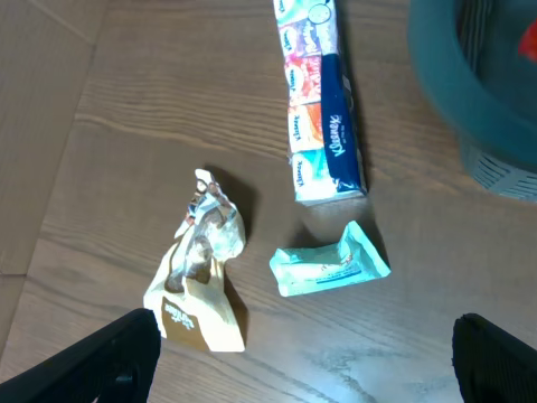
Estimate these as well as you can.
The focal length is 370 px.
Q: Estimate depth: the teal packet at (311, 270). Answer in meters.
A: About 0.383 m from the camera.
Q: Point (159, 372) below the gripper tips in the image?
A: Yes.
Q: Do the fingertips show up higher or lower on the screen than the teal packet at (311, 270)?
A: In the photo, the fingertips appear lower than the teal packet at (311, 270).
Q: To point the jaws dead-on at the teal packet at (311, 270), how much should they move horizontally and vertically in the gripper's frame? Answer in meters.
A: It's 0.006 m right and 0.161 m down in the gripper's frame.
